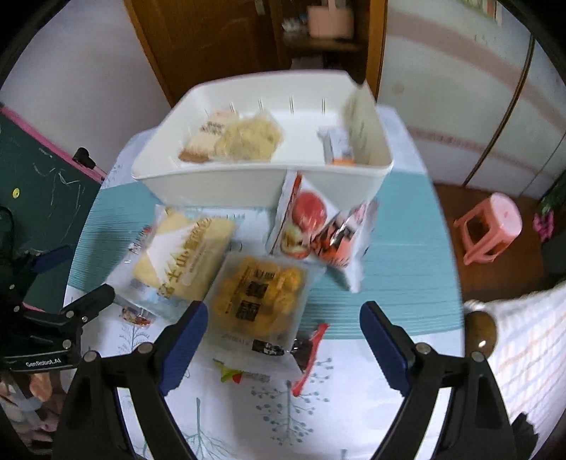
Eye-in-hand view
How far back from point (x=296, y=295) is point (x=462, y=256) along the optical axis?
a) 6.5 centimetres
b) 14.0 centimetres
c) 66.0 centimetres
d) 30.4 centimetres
c
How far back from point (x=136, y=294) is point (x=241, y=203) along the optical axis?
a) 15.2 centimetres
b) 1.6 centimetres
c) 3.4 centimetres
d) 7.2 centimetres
d
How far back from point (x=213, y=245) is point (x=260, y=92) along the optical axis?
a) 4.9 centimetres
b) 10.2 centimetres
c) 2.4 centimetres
b
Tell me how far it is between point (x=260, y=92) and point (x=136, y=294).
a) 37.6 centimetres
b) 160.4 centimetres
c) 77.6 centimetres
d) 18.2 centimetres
a
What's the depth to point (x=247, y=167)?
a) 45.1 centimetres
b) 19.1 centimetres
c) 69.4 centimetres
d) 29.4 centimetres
b
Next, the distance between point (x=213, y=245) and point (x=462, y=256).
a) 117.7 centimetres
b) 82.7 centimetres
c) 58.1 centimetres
a
